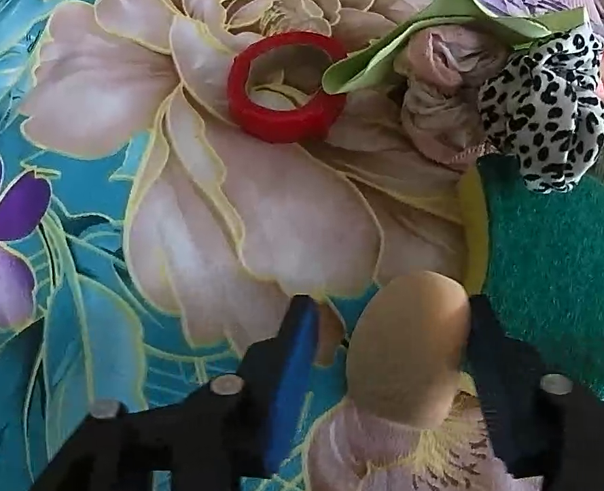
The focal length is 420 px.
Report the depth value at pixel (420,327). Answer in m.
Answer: 0.106 m.
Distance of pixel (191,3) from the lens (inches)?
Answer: 7.6 in.
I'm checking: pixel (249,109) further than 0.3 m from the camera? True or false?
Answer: False.
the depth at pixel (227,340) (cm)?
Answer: 13.6 cm.
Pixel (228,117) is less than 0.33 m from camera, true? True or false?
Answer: True.
